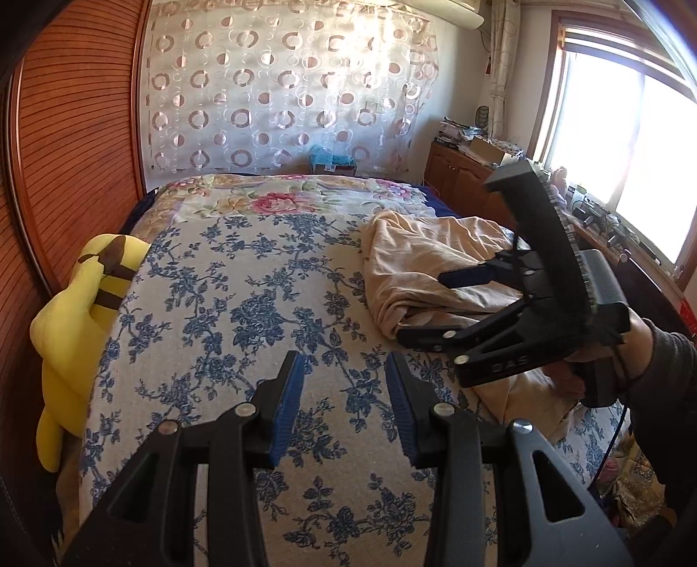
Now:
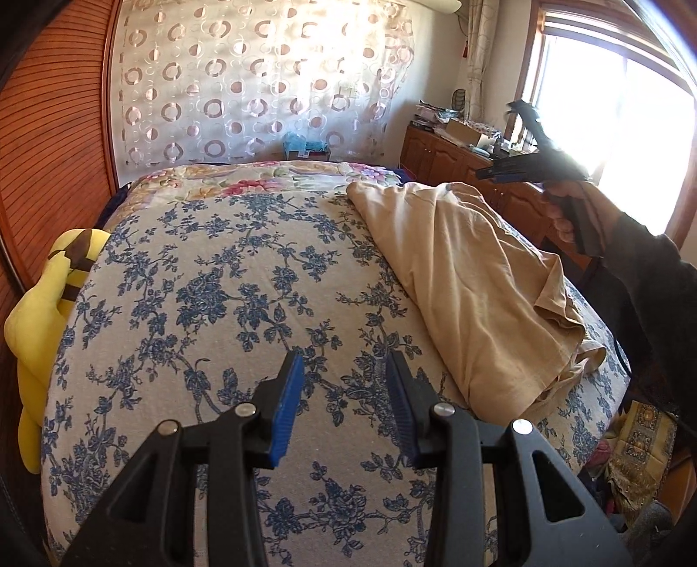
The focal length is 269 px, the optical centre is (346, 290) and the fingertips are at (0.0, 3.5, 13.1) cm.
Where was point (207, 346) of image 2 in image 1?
[267, 368]
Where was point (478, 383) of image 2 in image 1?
[513, 410]
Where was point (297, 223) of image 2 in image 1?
[342, 248]
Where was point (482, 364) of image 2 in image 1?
[517, 394]
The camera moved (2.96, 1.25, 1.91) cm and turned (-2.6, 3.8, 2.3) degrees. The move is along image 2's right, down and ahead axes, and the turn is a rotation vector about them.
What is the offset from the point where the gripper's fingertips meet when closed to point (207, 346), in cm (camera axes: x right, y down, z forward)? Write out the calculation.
Same point in image 1: (267, 368)
Lens distortion: too large to triangulate
Depth by eye ≈ 17.4 cm
Right of the camera ≈ -10.1 cm
Down from the camera ≈ 4.1 cm
From the fingertips = (right, down, depth) − fingertips = (-10.1, 4.1, 17.4) − (0.0, 3.5, 13.1) = (-10.1, 0.6, 4.3) cm
Between the fingers? no
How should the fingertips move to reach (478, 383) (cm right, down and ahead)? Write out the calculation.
Same point in image 1: (513, 410)
Lens distortion: too large to triangulate
Depth by eye ≈ 16.3 cm
Right of the camera ≈ 9.2 cm
Down from the camera ≈ 6.5 cm
From the fingertips = (right, down, depth) − fingertips = (9.2, 6.5, 16.3) − (0.0, 3.5, 13.1) = (9.2, 3.0, 3.2) cm
Between the fingers? no
